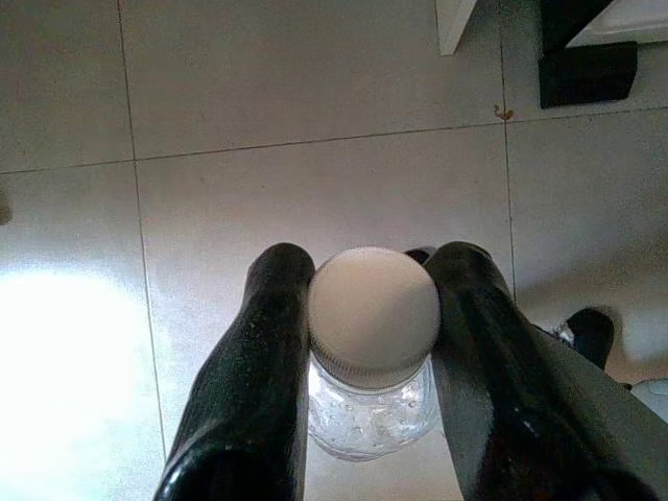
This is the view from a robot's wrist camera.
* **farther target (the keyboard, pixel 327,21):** Not in the image.
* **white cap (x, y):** 373,313
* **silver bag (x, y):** Not visible.
